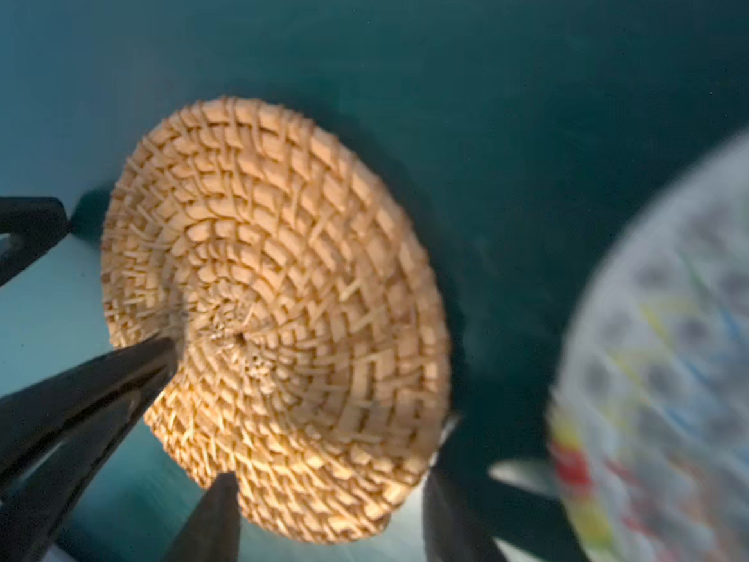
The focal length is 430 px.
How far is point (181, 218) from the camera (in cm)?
10.8
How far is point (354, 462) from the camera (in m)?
0.096
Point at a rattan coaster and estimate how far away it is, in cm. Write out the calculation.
Location: (264, 257)
Edges: (188, 107), (369, 535)
Apparent span = sqrt((369 - 188)**2 + (535 - 107)**2) = 465 px
Actual span ~ 10.0 cm
Distance = focal length * actual span / apparent span = 430 * 10.0 / 465 = 9.2 cm
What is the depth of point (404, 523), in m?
0.100
